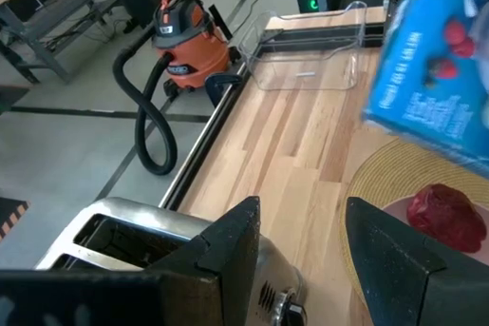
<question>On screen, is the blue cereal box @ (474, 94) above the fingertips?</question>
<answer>yes</answer>
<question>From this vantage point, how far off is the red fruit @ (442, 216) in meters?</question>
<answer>0.351</answer>
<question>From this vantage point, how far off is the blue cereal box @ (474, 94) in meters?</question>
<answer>0.262</answer>
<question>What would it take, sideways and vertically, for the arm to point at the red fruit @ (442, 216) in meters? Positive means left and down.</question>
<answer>[-0.177, 0.128]</answer>
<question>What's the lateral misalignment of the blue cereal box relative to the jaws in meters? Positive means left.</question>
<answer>-0.157</answer>
